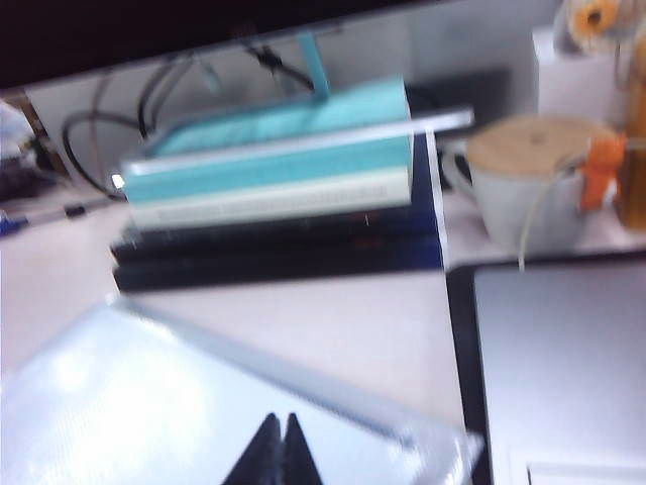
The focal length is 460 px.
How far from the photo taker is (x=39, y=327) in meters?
0.41

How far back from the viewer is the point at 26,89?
0.44 metres

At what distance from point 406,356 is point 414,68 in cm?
35.4

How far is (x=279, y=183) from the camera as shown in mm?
394

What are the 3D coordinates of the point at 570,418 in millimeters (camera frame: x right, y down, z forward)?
(115, 84, 218)

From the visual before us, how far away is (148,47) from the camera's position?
1.323 feet

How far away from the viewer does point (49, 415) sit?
0.31 meters

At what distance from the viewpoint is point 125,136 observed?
638 mm

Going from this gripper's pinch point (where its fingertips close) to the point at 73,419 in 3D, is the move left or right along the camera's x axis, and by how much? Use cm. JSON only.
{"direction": "left", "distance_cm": 15.9}

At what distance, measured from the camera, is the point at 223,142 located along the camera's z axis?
43.7 cm

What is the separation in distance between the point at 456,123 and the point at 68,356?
1.176ft

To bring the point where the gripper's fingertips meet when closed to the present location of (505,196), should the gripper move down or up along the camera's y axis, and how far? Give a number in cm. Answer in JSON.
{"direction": "up", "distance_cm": 7.0}

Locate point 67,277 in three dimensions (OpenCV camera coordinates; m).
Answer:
(-0.270, 0.037, 0.476)

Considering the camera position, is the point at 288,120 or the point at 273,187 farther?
the point at 288,120

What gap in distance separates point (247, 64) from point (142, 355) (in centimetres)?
34.9

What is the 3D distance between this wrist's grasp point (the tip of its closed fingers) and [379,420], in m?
0.18

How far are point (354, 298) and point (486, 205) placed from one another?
0.415 feet

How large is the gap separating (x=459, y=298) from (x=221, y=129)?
294 mm

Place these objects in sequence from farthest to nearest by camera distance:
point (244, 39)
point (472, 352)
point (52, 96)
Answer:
point (52, 96)
point (244, 39)
point (472, 352)

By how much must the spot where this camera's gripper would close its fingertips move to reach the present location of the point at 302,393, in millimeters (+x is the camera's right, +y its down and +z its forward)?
(-8, 58, 191)

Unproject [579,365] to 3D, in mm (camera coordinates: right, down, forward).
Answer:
(132, 65, 242)

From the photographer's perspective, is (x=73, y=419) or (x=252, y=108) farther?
(x=252, y=108)

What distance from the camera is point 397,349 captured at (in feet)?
1.00

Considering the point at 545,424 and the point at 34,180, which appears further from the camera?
the point at 34,180

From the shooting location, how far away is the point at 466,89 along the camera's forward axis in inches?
20.70

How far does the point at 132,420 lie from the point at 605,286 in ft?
1.01

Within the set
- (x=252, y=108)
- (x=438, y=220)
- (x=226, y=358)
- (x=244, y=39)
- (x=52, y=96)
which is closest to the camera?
(x=226, y=358)
